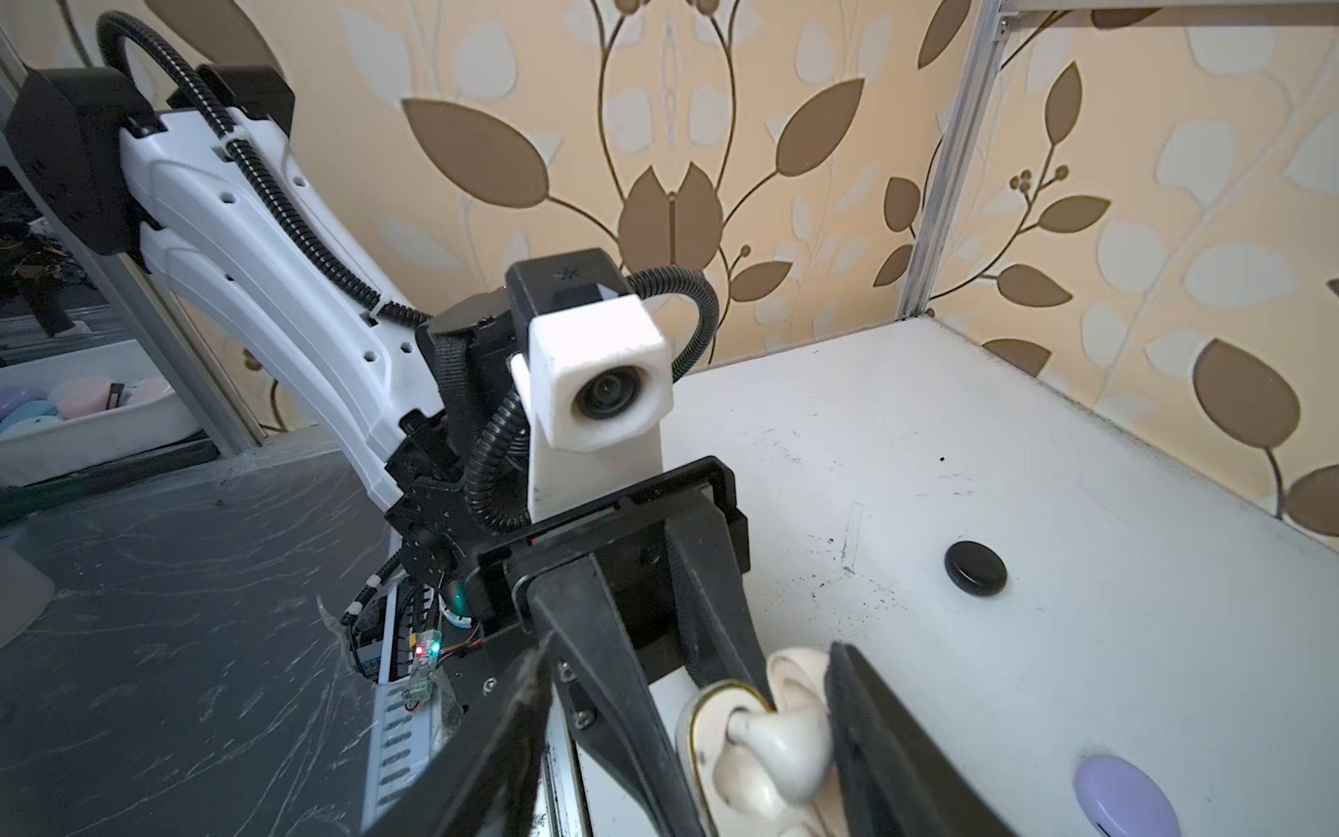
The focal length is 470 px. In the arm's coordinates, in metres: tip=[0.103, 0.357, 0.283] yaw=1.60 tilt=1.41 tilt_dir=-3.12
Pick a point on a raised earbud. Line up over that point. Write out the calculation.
Raised earbud: at (787, 740)
Where the gripper would land: (681, 727)
Error right in the picture ≈ 0.021 m
Error up in the picture ≈ -0.008 m
Picture right, in the arm's axes = (cos(yaw), sin(yaw)) = (cos(1.60), sin(1.60)) = (-0.029, 1.000)
Picture up, in the arm's axes = (-sin(yaw), cos(yaw)) = (-1.000, -0.029)
Move = error right * picture right + error up * picture up = 0.021 * (-0.029, 1.000) + (-0.008) * (-1.000, -0.029) = (0.007, 0.021) m
New position = tip + move = (0.103, 0.357) + (0.007, 0.021) = (0.110, 0.378) m
Distance to move = sqrt(0.007^2 + 0.021^2) = 0.022 m
Lined up to begin with (within 0.02 m)? 0.022 >= 0.02, so no
